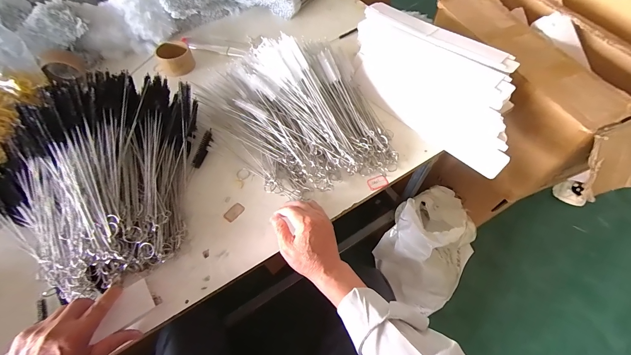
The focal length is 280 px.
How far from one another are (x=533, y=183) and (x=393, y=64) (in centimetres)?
44.5

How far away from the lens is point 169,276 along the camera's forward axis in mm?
449

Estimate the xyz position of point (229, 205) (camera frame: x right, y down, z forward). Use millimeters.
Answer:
(-159, 52, 517)

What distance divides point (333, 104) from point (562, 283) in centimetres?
116.2

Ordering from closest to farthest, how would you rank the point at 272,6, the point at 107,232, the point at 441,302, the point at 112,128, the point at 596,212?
1. the point at 107,232
2. the point at 112,128
3. the point at 272,6
4. the point at 441,302
5. the point at 596,212

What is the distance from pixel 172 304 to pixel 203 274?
0.058m

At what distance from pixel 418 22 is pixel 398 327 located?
0.658 meters

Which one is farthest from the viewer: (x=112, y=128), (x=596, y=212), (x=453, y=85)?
(x=596, y=212)

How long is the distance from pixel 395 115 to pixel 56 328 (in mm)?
649

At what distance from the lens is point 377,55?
2.138 ft

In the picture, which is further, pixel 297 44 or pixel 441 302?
pixel 441 302

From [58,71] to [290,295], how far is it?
34.87 inches

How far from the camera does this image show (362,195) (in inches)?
20.45

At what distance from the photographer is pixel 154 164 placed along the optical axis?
491 mm

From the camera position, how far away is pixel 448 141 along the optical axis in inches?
22.00

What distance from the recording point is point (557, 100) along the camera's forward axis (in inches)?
22.65

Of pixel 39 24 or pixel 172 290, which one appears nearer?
pixel 172 290

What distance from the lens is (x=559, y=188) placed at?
3.963ft

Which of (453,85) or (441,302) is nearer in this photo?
(453,85)

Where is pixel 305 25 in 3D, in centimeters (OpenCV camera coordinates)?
(-2.9, -45.2, 83.7)

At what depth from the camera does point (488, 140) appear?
0.526m

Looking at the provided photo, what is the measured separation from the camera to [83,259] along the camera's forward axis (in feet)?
1.378

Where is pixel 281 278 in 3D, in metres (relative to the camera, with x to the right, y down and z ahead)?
(-0.114, 0.342, 0.949)
